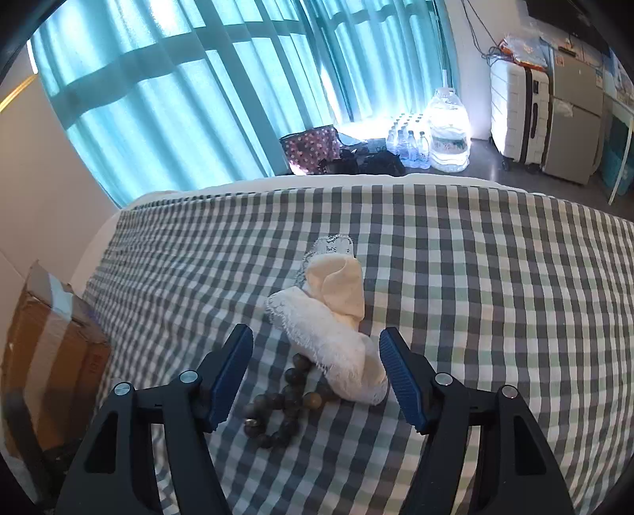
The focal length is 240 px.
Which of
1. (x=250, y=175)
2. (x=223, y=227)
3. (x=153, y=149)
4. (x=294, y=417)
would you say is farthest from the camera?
(x=250, y=175)

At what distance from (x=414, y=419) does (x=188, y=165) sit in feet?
2.917

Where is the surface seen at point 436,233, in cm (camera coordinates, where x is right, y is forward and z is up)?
(10.1, 18.4, 2.3)

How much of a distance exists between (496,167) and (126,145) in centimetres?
165.2

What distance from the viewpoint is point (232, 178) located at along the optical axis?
2.894 feet

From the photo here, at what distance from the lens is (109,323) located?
0.855 feet

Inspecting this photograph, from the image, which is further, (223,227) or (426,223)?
(223,227)

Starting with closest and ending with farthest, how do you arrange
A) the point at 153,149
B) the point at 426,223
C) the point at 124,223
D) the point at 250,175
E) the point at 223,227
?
the point at 426,223
the point at 223,227
the point at 124,223
the point at 153,149
the point at 250,175

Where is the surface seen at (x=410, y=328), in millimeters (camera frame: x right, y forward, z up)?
(64, 151, -45)

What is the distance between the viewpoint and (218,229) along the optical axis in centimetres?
27.0

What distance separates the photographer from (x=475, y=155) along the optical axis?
1093 millimetres

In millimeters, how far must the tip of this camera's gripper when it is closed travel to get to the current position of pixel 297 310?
17

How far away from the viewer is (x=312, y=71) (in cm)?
117.2

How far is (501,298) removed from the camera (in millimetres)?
143

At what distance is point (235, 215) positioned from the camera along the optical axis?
0.266 m

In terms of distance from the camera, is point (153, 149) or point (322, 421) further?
point (153, 149)

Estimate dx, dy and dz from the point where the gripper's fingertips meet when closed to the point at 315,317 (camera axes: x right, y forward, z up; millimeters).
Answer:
(-1, 7, 5)

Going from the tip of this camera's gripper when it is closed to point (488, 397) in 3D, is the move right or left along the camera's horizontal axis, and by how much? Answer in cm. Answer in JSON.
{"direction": "right", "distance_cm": 6.0}

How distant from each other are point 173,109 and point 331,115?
114.4 cm

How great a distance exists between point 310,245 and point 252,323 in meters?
0.085

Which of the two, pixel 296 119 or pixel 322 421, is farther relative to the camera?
pixel 296 119

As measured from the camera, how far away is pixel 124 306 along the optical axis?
267 millimetres

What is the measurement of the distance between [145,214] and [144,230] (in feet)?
0.120

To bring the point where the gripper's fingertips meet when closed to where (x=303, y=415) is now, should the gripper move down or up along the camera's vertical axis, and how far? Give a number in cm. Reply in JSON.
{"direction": "down", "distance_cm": 6.2}

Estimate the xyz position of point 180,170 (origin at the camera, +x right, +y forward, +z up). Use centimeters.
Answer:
(-45.6, 69.4, 31.2)

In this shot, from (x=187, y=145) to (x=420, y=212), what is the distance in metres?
0.801

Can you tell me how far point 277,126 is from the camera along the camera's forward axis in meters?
1.151
